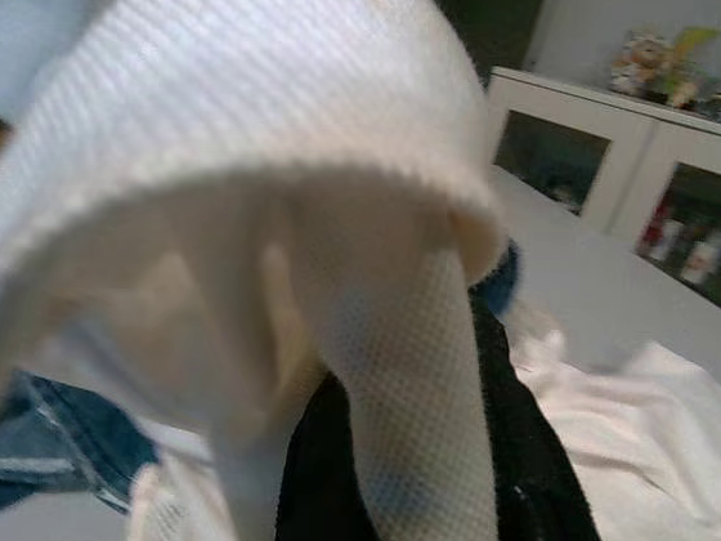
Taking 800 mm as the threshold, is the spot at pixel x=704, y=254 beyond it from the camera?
yes
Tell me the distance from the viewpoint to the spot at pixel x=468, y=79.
I'd estimate 68 mm.
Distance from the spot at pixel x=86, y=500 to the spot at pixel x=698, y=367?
Just about 458 mm.
